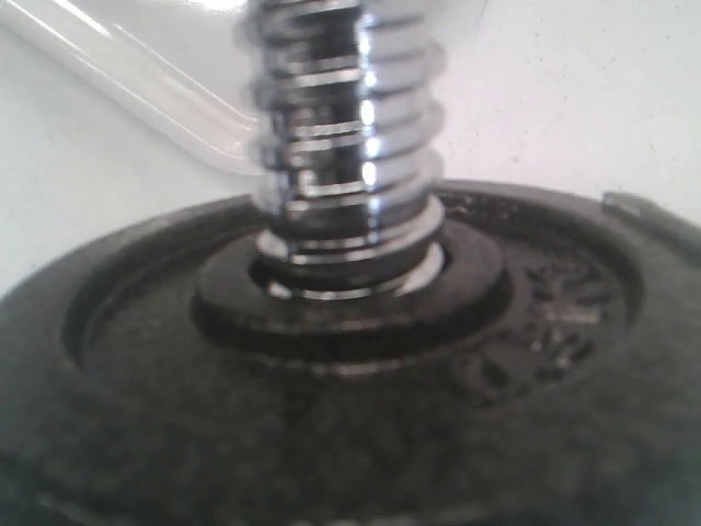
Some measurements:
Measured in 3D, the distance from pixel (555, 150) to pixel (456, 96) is 3.9 cm.
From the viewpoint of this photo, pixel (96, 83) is 18.4 cm away.
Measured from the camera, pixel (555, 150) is 18.7 cm away.
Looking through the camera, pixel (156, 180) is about 18.2 cm away.
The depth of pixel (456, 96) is 18.9 cm.
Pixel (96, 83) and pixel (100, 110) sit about 0.9 cm from each other.
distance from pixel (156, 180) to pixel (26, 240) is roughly 4.5 cm
